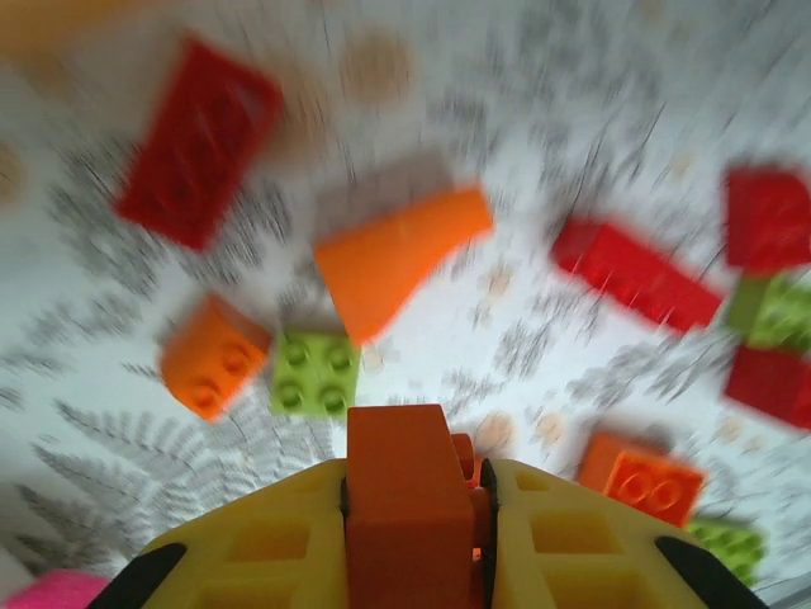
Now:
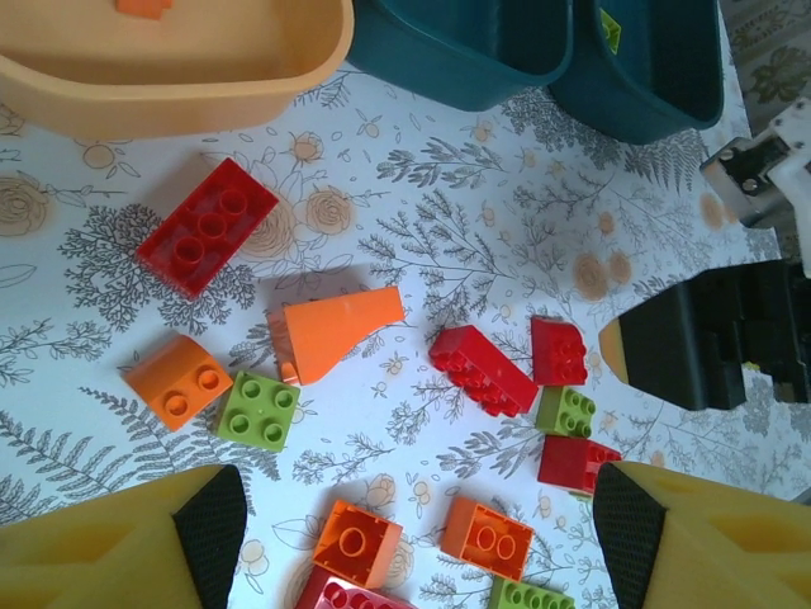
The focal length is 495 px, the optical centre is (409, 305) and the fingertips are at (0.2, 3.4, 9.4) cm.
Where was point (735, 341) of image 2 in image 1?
out of view
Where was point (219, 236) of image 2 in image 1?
[212, 161]
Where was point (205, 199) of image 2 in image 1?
[182, 113]
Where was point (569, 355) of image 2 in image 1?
[788, 225]
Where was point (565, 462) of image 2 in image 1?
[767, 385]
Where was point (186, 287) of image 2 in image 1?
[192, 237]
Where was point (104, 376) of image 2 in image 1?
[144, 351]
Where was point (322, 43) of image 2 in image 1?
out of view
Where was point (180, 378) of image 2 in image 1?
[203, 362]
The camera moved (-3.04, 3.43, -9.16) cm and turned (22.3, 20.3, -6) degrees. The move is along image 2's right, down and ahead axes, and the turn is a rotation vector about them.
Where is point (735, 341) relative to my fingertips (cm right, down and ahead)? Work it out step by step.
Match in image 1: out of view, so can't triangulate
Depth by eye ≈ 21.4 cm
Right of the camera ≈ 14.3 cm
Down from the camera ≈ 1.6 cm
Offset = (right, down, depth) - fingertips = (14.3, 1.6, 21.4) - (0.2, 3.4, 9.4) = (14.1, -1.8, 12.0) cm
Between the fingers? no
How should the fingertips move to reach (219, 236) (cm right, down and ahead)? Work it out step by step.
Match in image 1: (212, 161)
Lens distortion: small
With the camera's turn undone = (212, 161) rotated by (-22.3, -20.3, 6) degrees = (-9, 316)
Parallax in x = -9 - 219 = -228 px
Pixels from centre = -9 - 409 = -418 px
Depth = (focal length · move right - pixels from centre · move ahead) / parallax = (495 · (-3.04) - (-418) · (-9.16)) / (-228) = (-1504.8 - 3828.88) / (-228) = -5333.68 / (-228) = 23.4 cm
Right of the camera = (x - centre x) · depth / focal length = (219 - 409) · 23.4 / 495 = -9.0 cm
Down from the camera = (y - centre y) · depth / focal length = (236 - 305) · 23.4 / 495 = -3.3 cm
Offset = (right, down, depth) - fingertips = (-9.0, -3.3, 23.4) - (0.2, 3.4, 9.4) = (-9.2, -6.7, 14.0) cm
Between the fingers? no
